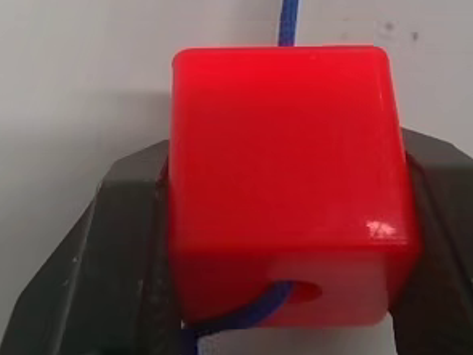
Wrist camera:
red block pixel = column 287, row 180
